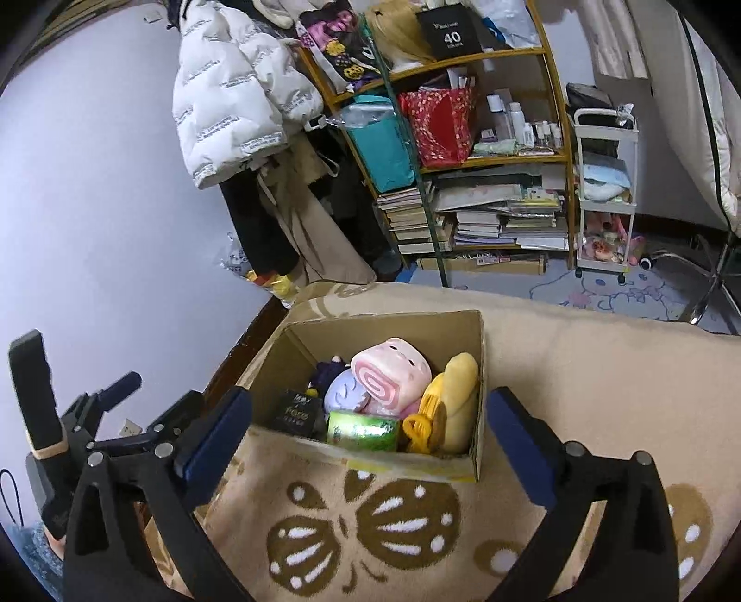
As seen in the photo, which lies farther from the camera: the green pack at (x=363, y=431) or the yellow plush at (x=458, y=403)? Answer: the green pack
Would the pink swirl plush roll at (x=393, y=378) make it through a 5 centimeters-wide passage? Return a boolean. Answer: false
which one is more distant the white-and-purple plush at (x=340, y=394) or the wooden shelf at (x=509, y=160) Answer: the wooden shelf
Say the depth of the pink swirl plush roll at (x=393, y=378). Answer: 27.6 centimeters
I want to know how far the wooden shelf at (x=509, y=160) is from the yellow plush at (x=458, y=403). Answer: 76.2 centimeters
